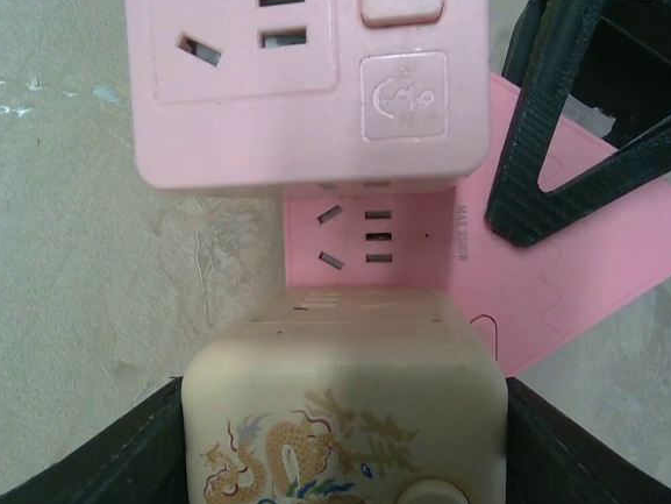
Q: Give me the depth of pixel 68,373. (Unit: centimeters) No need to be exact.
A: Approx. 14 cm
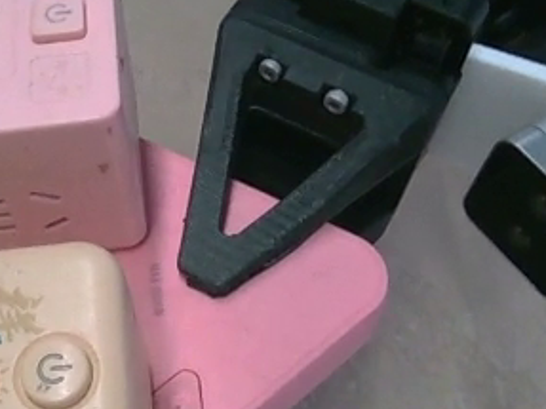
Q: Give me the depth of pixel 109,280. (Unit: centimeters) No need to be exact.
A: Approx. 14 cm
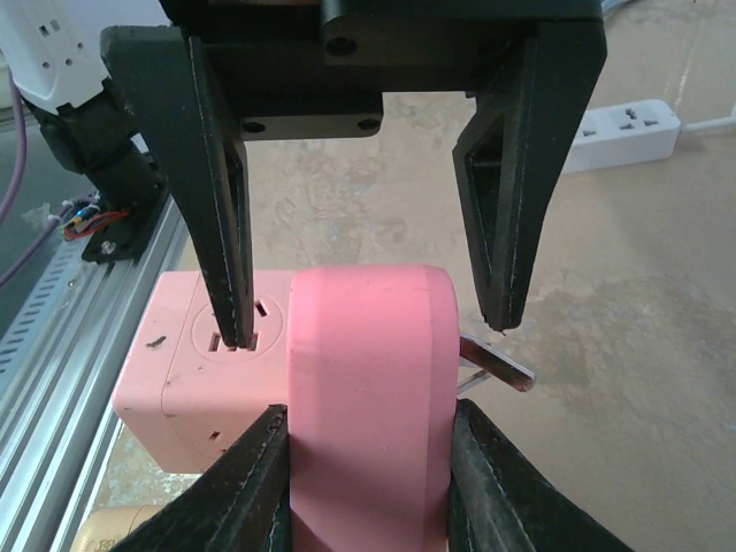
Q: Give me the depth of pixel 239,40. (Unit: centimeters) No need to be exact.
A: Approx. 10 cm
